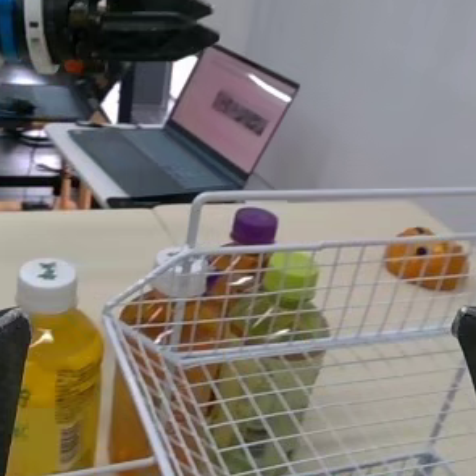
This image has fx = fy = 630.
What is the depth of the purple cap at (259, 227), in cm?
38.3
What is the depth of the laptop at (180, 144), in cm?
109.5
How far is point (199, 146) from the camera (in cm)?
122.2
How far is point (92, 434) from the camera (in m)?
0.359
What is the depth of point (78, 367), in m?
0.321
